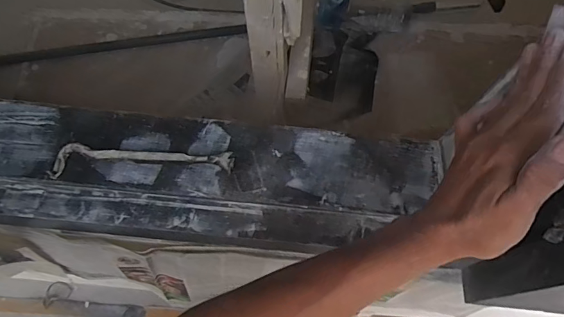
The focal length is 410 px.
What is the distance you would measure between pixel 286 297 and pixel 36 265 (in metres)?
0.540

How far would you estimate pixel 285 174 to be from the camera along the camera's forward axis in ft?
1.461

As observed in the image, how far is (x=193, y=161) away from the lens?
1.414ft

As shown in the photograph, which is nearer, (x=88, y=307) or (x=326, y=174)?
(x=326, y=174)

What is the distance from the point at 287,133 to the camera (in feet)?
1.534

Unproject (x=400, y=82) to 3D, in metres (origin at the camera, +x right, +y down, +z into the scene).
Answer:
(0.293, -0.189, 1.029)

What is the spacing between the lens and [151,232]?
425 mm

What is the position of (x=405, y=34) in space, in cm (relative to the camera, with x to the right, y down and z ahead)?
(32.0, -32.5, 108.3)

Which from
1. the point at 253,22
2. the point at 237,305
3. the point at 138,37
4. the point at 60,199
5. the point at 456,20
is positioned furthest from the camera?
the point at 456,20

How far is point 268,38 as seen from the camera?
1.942 ft

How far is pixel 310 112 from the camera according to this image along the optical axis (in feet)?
3.052

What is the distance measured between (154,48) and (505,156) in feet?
2.907

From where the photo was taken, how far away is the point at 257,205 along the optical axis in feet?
1.429

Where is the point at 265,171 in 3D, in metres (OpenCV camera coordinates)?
(-0.019, 0.013, 0.443)

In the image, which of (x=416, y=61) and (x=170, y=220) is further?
(x=416, y=61)

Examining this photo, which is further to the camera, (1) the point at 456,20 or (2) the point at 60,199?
(1) the point at 456,20

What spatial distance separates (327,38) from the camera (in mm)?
1048

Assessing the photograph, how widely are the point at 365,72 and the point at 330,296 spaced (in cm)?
80.7

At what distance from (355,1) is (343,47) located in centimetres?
11.5

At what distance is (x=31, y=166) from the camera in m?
0.417

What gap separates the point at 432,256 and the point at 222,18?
3.074 ft

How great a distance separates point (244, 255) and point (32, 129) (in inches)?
10.87

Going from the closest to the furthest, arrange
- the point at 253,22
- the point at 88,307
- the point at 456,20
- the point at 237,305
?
the point at 237,305 < the point at 253,22 < the point at 88,307 < the point at 456,20
